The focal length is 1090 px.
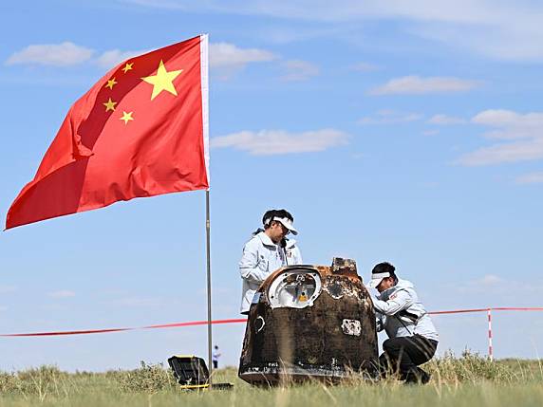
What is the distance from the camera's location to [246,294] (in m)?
13.7

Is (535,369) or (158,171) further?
(535,369)

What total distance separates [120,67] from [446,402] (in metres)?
9.29

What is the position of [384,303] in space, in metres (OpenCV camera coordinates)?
(1.39, 1.22, 13.39)

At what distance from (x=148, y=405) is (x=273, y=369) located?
3.92 metres

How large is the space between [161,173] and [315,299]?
3557 mm

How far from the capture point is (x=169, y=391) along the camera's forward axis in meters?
13.0

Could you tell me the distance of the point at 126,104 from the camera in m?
15.0

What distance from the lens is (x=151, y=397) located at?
963 centimetres

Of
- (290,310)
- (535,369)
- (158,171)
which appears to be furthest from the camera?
(535,369)

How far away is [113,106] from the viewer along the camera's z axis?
49.5ft

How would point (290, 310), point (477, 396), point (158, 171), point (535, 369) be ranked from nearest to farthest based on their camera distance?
point (477, 396)
point (290, 310)
point (158, 171)
point (535, 369)

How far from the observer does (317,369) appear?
1197 cm

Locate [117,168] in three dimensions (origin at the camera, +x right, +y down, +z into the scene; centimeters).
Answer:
(-208, -47, 1469)

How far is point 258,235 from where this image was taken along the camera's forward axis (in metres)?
13.9

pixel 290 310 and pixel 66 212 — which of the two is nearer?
pixel 290 310

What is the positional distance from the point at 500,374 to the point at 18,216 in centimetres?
703

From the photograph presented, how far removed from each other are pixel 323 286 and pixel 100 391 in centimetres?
326

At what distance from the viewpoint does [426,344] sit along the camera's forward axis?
13.7m

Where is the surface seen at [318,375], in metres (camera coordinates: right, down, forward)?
(0.51, 1.88, 11.92)

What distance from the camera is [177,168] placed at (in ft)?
47.8

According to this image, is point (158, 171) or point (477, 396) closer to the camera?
point (477, 396)

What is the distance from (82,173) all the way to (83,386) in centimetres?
382
